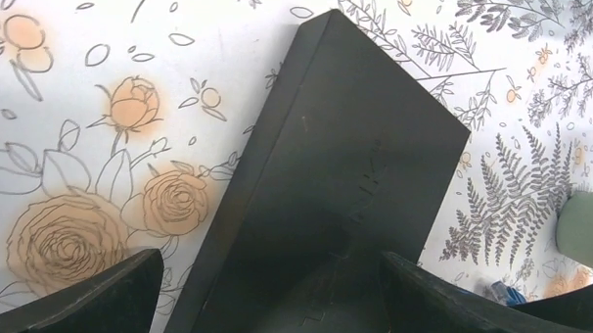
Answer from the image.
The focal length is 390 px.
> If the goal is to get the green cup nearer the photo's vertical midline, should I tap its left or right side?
right
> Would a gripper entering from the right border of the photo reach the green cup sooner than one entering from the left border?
yes
